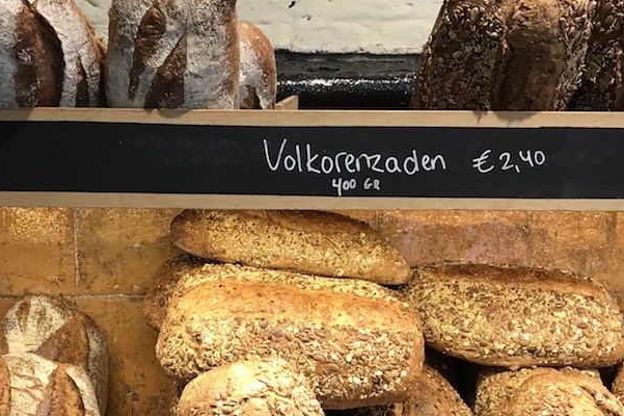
Which sits closer to the camera, point (466, 223) or point (310, 275), in this frame?
=> The closer one is point (310, 275).
How far away from the viewer does the round seeded loaf at (516, 315) sit?
=> Approximately 1.085 m.
whether point (37, 326) is farther from the viewer than point (406, 342)
Return a boolean.
=> true
How far into the scene is the loaf of bread at (297, 336), counting from the camera?
=> 0.991 m or so.
What is the direct line distance between the round seeded loaf at (516, 315) and the loaf of bread at (297, 336)?
=> Close to 0.260 m.
